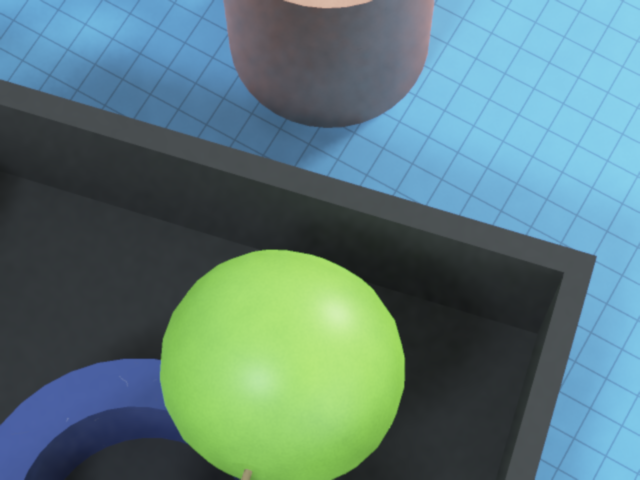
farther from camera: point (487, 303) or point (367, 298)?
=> point (487, 303)
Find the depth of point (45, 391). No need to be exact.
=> about 53 centimetres
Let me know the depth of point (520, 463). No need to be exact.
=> about 50 centimetres
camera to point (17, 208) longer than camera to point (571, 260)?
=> yes
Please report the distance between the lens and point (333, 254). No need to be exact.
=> about 58 centimetres
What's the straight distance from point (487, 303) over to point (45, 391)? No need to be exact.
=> about 16 centimetres
